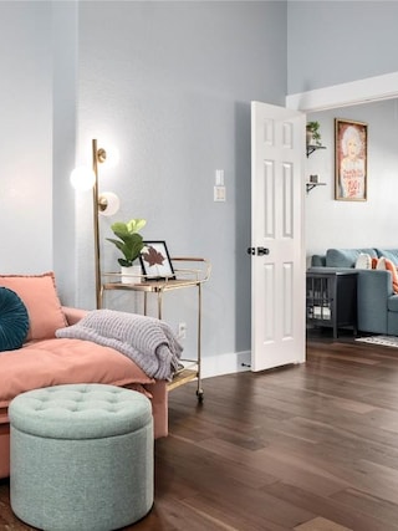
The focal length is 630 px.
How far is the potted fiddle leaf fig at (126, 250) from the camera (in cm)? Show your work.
Opposite edges: (131, 219), (126, 283)
True size ≈ 38.1 cm
Size in pixels = √((131 - 126)² + (283 - 219)²) = 64 px
Depth = focal length · true size / size in pixels = 630 · 38.1 / 64 = 375.0 cm
